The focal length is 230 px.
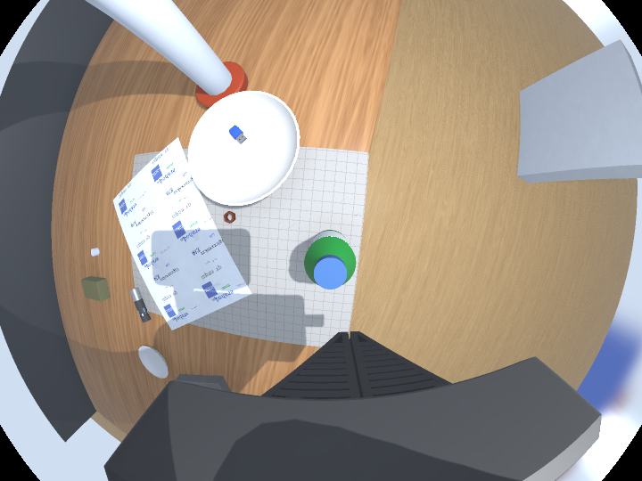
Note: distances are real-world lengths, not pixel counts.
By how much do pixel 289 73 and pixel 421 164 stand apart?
95.6cm

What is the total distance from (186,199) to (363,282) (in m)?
0.98

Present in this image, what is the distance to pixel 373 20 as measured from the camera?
27.4cm

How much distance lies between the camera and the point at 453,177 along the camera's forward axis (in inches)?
41.75

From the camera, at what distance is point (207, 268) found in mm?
344

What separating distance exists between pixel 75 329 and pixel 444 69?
210.3cm

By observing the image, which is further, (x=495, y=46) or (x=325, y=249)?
(x=495, y=46)

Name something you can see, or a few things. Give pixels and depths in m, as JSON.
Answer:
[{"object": "battery", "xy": [140, 305], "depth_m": 0.345}, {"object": "bottle", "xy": [330, 264], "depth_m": 0.203}, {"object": "block", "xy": [205, 381], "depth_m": 0.358}, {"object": "nut", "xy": [226, 216], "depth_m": 0.328}, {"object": "bowl", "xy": [250, 159], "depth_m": 0.314}, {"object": "plug", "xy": [237, 134], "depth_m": 0.299}]

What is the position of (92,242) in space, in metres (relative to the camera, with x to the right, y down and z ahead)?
(-0.542, 0.005, 0.354)

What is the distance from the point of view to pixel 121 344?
389mm

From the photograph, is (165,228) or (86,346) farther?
(86,346)

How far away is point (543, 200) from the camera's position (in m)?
1.04

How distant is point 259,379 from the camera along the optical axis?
37.5 cm

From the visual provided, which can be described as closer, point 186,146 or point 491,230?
point 186,146

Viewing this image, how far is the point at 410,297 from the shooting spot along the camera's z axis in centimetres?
115.9

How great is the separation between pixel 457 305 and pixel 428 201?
638 mm

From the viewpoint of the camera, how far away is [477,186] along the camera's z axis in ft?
3.48

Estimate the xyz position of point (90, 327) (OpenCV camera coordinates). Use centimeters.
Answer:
(-67.1, 25.3, 39.3)
